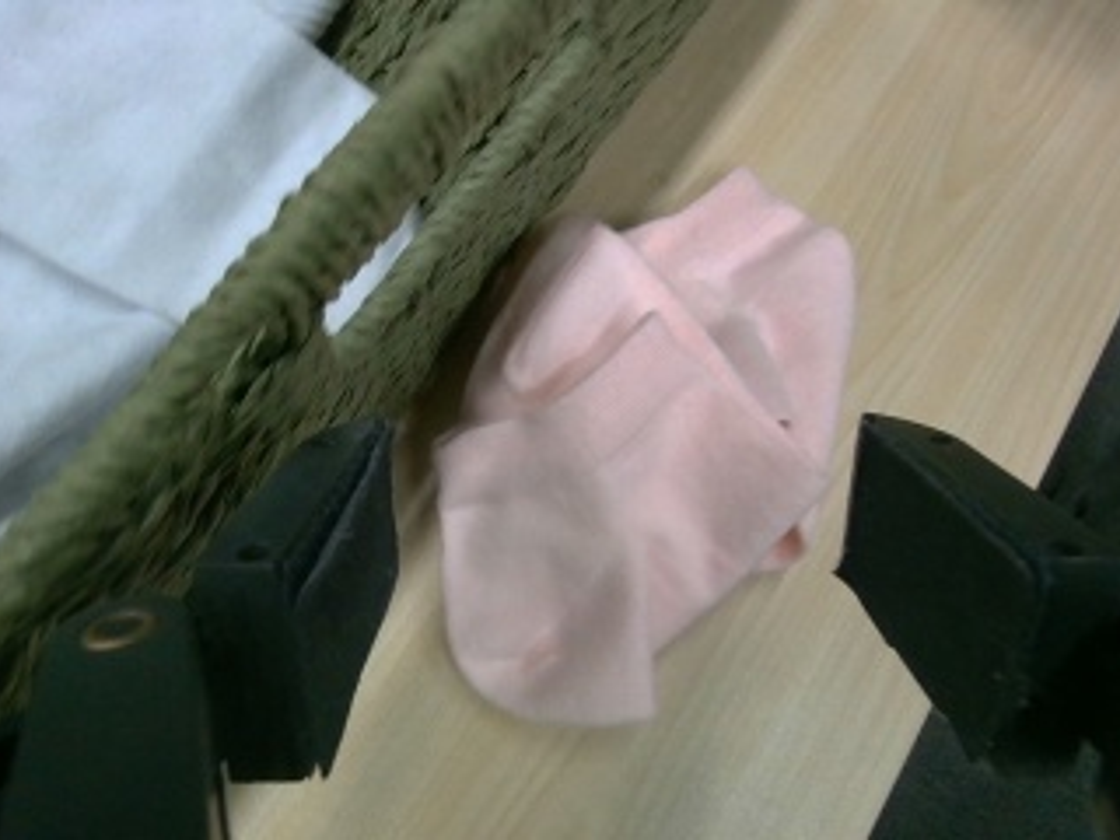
Measured across, the pink sock at (635, 456) comes to 9 centimeters.
In this image, the depth of the pink sock at (635, 456) is roughly 18 centimeters.
The maximum extent of the pink sock at (635, 456) is roughly 17 centimeters.
